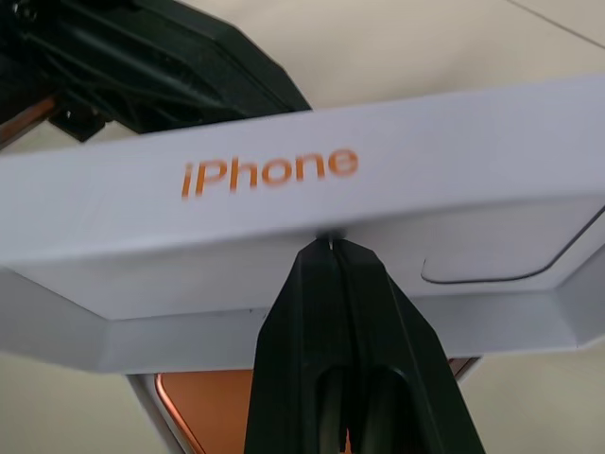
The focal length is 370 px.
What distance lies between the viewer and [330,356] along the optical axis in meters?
0.058

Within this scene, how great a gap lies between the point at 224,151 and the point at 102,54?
3.9cm

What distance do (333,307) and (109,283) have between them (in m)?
0.072

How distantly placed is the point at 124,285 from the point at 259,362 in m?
0.063

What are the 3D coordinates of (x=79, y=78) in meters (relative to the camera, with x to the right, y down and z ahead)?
(-0.056, -0.038, 0.095)

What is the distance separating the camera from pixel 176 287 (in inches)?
4.24

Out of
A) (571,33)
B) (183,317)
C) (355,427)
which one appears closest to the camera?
(355,427)

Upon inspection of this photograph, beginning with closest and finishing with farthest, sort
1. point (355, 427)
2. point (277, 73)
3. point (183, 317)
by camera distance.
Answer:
point (355, 427), point (277, 73), point (183, 317)

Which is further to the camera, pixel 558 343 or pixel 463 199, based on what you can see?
pixel 558 343

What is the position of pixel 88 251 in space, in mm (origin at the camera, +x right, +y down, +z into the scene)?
(-46, 5, 81)

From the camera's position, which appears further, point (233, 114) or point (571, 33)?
point (571, 33)

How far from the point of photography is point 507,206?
0.076 m

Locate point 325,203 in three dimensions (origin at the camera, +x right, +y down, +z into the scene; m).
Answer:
(0.006, -0.005, 0.077)

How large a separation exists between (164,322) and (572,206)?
12.5 cm

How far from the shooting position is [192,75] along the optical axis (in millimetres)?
84

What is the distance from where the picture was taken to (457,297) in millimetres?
118

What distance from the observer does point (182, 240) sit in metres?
0.079

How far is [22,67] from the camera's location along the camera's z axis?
3.88 inches

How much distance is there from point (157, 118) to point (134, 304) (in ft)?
0.197

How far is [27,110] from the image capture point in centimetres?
10.2

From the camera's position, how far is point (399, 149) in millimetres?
79
